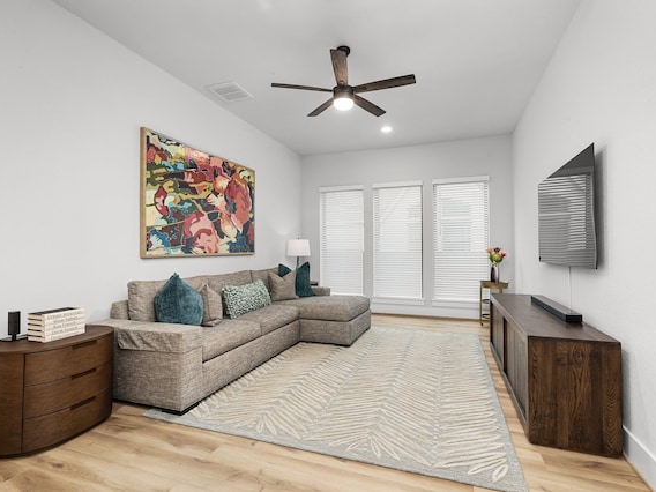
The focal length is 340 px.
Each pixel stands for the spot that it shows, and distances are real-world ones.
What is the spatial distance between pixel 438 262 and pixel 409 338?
1776 mm

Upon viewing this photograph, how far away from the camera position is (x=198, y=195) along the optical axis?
3.82m

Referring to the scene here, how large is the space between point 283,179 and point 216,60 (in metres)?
2.64

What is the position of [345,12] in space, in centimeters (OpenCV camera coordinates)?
(14, -175, 254)

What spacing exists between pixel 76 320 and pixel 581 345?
3.08 metres

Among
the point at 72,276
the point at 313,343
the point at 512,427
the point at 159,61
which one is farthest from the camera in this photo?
the point at 313,343

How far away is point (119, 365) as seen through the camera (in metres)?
2.55

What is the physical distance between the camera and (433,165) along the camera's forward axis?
18.3ft

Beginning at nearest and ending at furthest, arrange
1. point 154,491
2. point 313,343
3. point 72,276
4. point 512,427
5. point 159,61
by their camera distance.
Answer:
point 154,491, point 512,427, point 72,276, point 159,61, point 313,343

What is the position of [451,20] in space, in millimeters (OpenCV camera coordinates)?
(966, -1767, 2624)

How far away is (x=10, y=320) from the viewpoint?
2071 mm

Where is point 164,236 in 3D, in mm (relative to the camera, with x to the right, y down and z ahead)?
(-1622, -97, 3438)

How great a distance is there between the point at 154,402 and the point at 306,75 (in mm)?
3183

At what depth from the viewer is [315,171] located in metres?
6.36

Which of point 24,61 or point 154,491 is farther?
point 24,61

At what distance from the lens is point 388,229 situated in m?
5.93

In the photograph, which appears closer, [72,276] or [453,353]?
[72,276]

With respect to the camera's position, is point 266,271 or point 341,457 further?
point 266,271

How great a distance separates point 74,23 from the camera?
8.71ft

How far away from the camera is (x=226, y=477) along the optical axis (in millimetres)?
1727

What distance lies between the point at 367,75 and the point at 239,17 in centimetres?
135

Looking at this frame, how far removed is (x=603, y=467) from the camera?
1723mm

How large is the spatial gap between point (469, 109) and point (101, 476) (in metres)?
4.85
